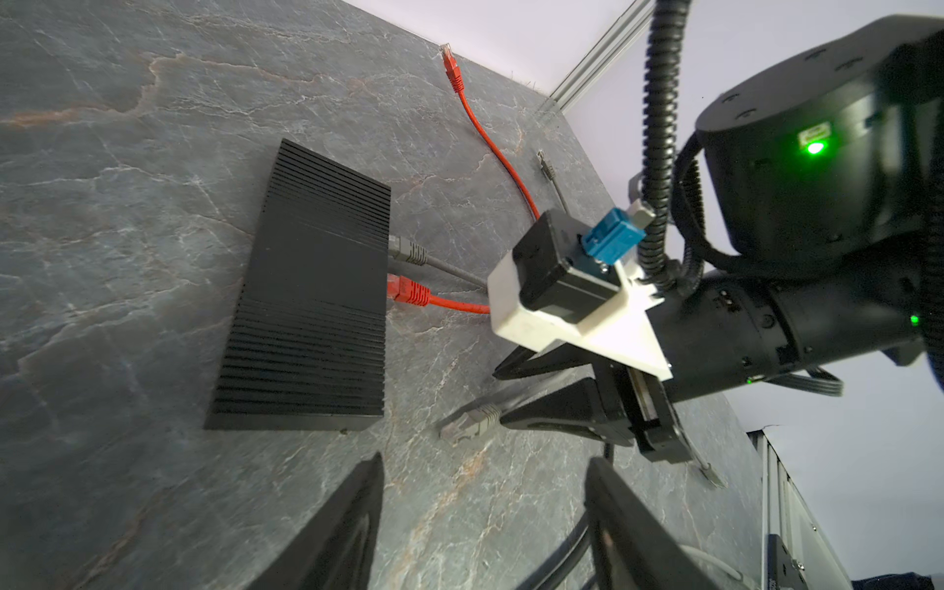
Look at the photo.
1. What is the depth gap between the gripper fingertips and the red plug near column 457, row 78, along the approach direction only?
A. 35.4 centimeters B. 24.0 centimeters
A.
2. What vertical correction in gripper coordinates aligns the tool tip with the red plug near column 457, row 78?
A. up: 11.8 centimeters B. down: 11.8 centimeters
A.
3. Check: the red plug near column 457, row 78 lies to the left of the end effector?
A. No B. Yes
B.
